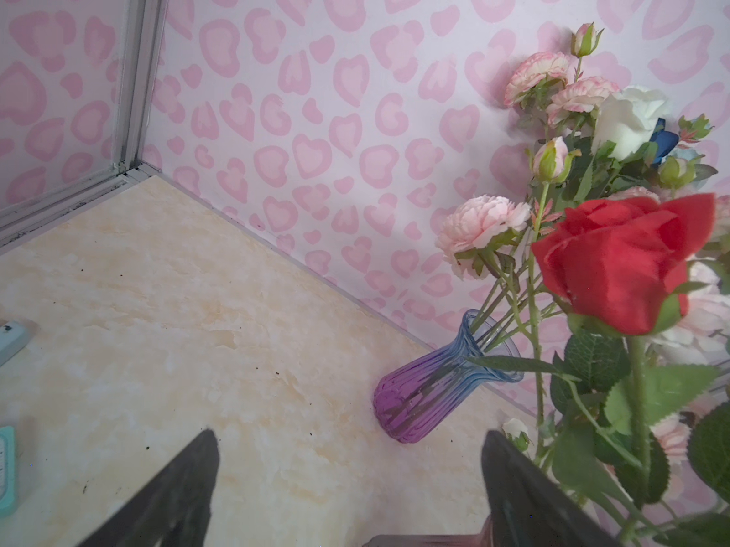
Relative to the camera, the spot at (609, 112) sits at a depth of 28 centimeters.
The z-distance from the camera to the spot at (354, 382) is 52 centimeters.
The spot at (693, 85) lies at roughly 45 centimeters from the camera.
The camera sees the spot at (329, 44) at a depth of 45 centimeters.
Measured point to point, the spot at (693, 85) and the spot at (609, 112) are 31 centimeters apart.
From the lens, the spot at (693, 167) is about 33 centimeters away.
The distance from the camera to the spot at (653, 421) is 16 centimeters.
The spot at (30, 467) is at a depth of 25 centimeters.
